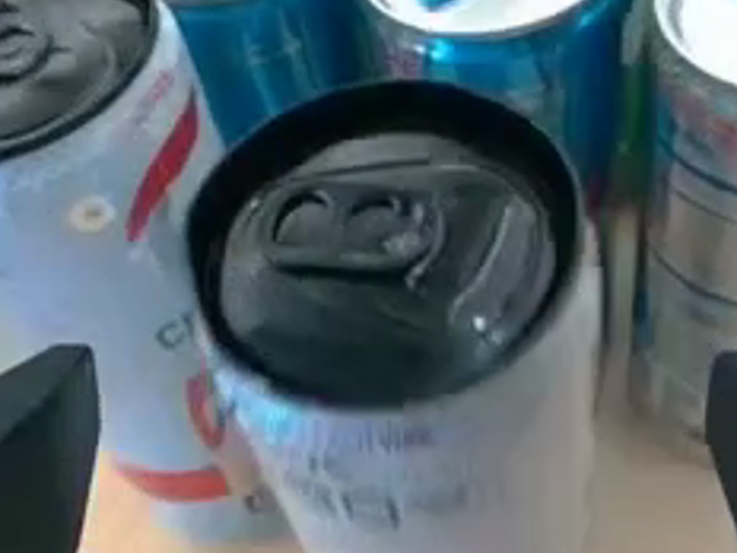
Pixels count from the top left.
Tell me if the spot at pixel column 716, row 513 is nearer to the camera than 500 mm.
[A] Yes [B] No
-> [A] Yes
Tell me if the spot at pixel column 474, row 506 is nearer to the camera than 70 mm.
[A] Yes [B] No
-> [B] No
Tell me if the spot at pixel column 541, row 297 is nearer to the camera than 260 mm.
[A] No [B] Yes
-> [B] Yes
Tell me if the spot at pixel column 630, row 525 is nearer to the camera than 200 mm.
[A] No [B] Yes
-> [A] No
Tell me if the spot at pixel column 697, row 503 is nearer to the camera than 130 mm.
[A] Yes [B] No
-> [B] No
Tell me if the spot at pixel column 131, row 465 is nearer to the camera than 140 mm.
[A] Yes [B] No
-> [B] No
